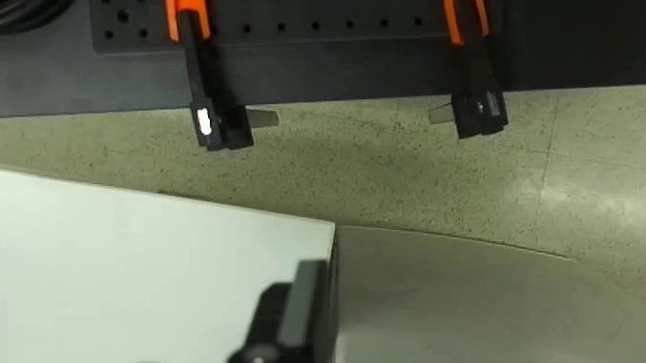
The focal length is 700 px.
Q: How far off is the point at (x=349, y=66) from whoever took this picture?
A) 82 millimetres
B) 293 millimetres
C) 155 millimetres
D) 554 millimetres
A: D
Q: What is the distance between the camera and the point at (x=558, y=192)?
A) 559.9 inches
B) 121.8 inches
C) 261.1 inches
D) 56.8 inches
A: D
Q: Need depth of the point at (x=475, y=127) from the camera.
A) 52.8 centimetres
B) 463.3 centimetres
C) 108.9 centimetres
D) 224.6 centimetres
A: A
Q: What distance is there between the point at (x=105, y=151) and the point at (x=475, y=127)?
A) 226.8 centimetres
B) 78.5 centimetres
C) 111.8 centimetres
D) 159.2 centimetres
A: C
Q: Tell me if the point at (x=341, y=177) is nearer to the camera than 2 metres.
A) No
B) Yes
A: B
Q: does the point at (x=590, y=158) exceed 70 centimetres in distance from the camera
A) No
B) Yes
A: B
